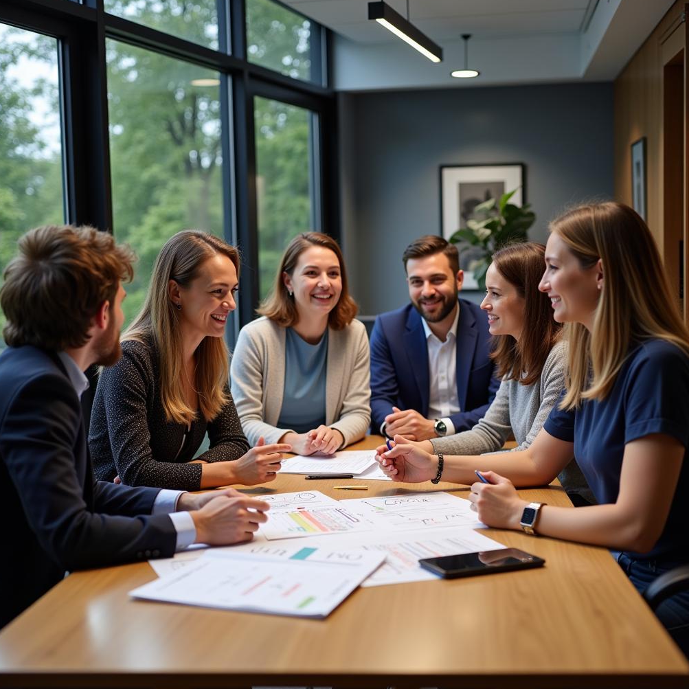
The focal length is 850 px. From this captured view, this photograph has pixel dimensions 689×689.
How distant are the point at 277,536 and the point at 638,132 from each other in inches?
186

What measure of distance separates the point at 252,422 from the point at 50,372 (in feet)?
5.03

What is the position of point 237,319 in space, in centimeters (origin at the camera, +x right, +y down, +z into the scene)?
(-68, -16, 544)

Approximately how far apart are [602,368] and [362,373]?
5.21ft

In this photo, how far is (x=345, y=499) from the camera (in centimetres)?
216

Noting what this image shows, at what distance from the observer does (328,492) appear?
225cm

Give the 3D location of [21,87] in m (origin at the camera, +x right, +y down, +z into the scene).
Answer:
(-1.29, -1.03, 3.41)

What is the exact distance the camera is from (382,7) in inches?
161

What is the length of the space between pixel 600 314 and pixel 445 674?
96 centimetres

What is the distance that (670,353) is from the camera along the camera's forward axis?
5.72 ft

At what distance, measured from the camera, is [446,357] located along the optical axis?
3646 millimetres

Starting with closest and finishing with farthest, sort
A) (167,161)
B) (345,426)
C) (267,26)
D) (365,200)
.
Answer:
1. (345,426)
2. (167,161)
3. (267,26)
4. (365,200)

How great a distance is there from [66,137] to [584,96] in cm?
461

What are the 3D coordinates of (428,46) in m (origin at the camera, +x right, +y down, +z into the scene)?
(0.50, -1.75, 5.02)

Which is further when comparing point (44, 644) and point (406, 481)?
point (406, 481)

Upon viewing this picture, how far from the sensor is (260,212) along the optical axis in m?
5.68

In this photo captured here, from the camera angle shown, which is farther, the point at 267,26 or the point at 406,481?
the point at 267,26

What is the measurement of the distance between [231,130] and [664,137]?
102 inches

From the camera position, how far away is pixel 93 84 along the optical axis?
12.3ft

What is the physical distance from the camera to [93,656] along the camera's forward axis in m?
1.25

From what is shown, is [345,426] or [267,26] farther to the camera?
[267,26]

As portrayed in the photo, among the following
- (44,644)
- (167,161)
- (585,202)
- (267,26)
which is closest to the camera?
(44,644)

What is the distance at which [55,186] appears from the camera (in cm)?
365
